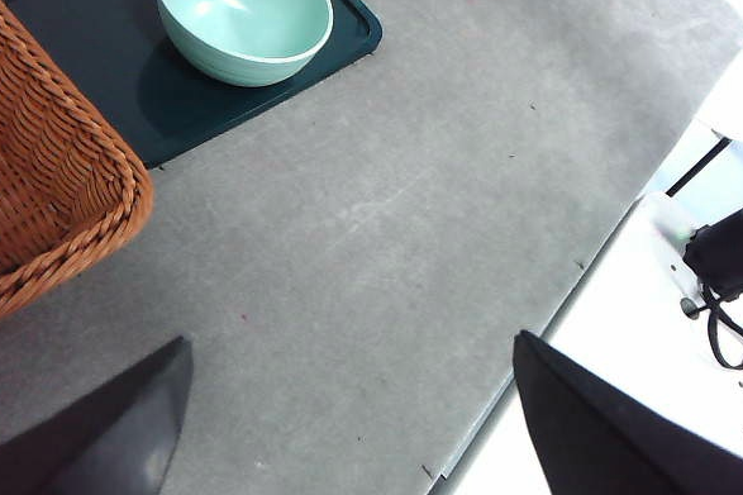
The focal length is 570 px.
Q: To get the dark rectangular tray at (90,9) more centred, should the arm rotate the camera a bit right?
A: no
Q: Would the horizontal pixel coordinate of the centre be larger than that of the dark rectangular tray at (90,9)?
A: yes
